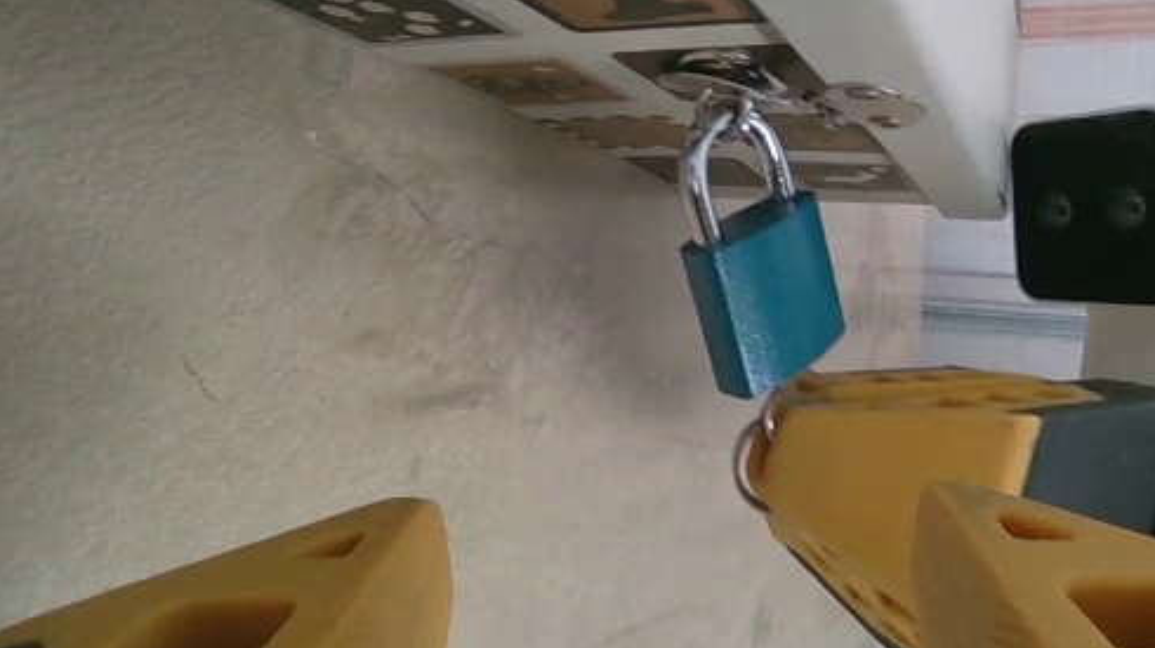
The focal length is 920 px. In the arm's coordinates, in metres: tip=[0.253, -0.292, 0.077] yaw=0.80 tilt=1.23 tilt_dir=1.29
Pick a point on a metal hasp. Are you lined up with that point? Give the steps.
Metal hasp: at (746, 76)
Where the gripper would land if it went straight down: (219, 462)
Offset right in the picture ≈ 0.037 m
Offset up in the picture ≈ 0.051 m
Picture right, in the arm's axes = (cos(yaw), sin(yaw)) = (cos(0.80), sin(0.80)) = (0.697, 0.717)
Picture up, in the arm's axes = (-sin(yaw), cos(yaw)) = (-0.717, 0.697)
Move = offset right × picture right + offset up × picture up = 0.037 × (0.697, 0.717) + 0.051 × (-0.717, 0.697) = (-0.011, 0.062) m
New position = tip + move = (0.253, -0.292) + (-0.011, 0.062) = (0.242, -0.230) m
Length of the move = √((-0.011)² + 0.062²) = 0.063 m
Lined up (within 0.02 m)? 0.063 ≥ 0.02, so no
